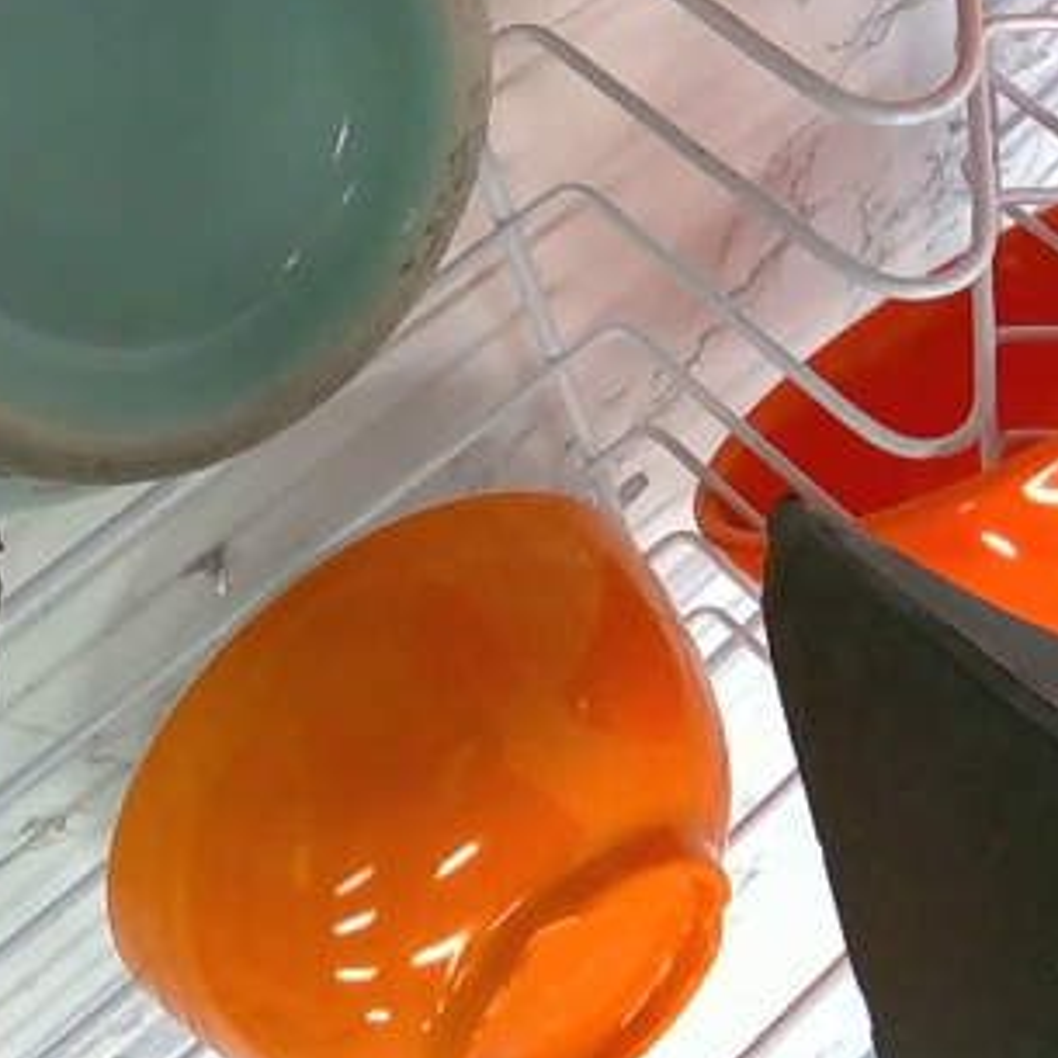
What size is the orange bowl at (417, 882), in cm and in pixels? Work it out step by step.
Actual size ≈ 10.1 cm
Edges: (226, 1056), (670, 612)
Size in pixels = sqrt((670 - 226)^2 + (1056 - 612)^2) = 628 px
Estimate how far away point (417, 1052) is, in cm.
19.8
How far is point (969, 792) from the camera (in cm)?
9.7
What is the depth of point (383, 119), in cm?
10.3
